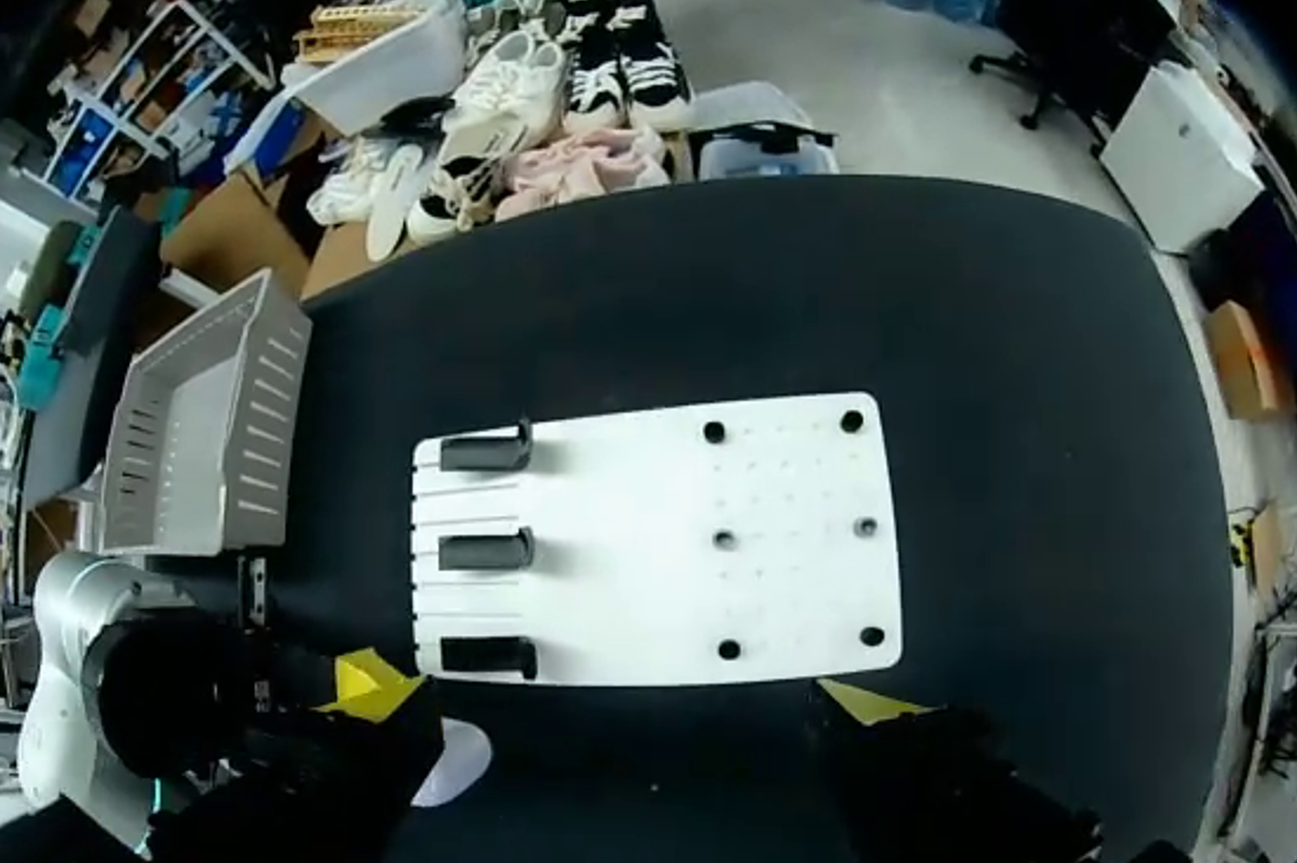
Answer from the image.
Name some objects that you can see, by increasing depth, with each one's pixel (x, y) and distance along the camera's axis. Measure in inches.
1. white plastic board: [741, 541]; 10.6 in
2. white sneaker: [465, 182]; 23.0 in
3. cardboard box: [340, 255]; 28.4 in

